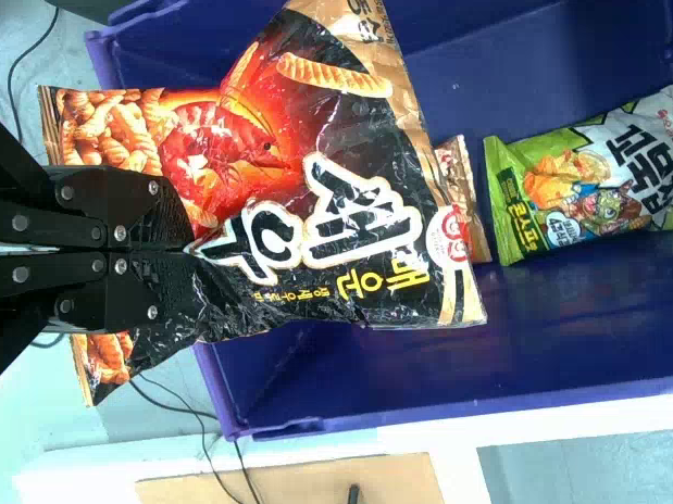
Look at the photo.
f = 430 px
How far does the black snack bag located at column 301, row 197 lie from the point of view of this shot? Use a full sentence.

In camera coordinates, the black snack bag located at column 301, row 197 has a depth of 12.0cm.

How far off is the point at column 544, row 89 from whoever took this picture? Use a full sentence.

The point at column 544, row 89 appears at a camera distance of 29.2cm.

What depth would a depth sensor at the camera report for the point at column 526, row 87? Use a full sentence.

The camera is separated from the point at column 526, row 87 by 29.4cm.

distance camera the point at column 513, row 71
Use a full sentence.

As far as I can tell, the point at column 513, row 71 is 29.3cm from the camera.

